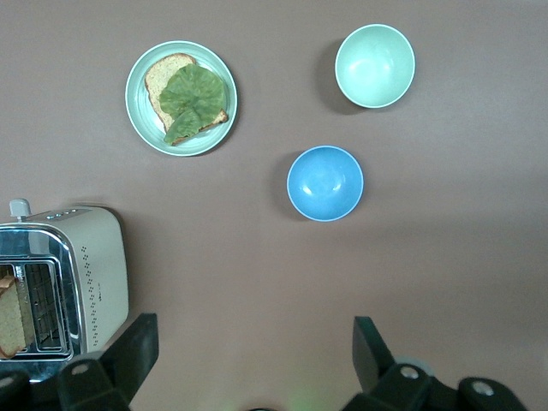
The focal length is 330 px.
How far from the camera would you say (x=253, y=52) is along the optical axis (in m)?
0.601

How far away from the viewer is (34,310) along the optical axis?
19.63 inches

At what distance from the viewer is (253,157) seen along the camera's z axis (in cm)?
63.4

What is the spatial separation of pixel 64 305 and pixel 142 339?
0.450 m

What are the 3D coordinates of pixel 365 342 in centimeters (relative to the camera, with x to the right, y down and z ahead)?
(3.4, 5.1, 12.7)

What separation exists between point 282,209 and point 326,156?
132 mm

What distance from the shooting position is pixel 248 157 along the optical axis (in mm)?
634

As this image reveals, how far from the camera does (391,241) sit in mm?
661

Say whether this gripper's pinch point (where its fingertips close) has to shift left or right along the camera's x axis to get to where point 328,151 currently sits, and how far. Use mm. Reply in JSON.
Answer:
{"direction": "right", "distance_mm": 103}

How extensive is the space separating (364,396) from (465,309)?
721 millimetres

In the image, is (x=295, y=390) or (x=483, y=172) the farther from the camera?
(x=295, y=390)

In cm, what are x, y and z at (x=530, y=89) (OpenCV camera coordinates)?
(47.4, -22.3, 61.4)

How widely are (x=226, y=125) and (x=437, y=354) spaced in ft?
2.106

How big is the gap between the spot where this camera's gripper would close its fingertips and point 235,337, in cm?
57.3

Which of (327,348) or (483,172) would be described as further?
(327,348)

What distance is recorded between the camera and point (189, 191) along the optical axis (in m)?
0.643

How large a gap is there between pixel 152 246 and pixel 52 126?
291mm

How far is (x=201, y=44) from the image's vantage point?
1.962ft

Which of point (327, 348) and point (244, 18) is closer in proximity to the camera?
point (244, 18)

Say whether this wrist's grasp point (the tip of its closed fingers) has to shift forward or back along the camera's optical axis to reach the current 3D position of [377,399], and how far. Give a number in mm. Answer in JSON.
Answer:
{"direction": "back", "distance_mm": 78}

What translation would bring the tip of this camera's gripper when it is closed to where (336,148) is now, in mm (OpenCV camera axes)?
(114, -169, 418)

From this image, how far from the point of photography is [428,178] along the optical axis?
64.1 centimetres

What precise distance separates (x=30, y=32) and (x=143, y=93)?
228 millimetres

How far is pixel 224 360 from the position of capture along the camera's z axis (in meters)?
0.702

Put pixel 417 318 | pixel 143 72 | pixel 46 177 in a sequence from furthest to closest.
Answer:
pixel 417 318 → pixel 46 177 → pixel 143 72

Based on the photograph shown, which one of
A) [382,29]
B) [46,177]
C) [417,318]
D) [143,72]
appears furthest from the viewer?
[417,318]

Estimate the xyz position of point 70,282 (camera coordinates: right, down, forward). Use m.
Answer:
(-0.302, 0.108, 0.482)
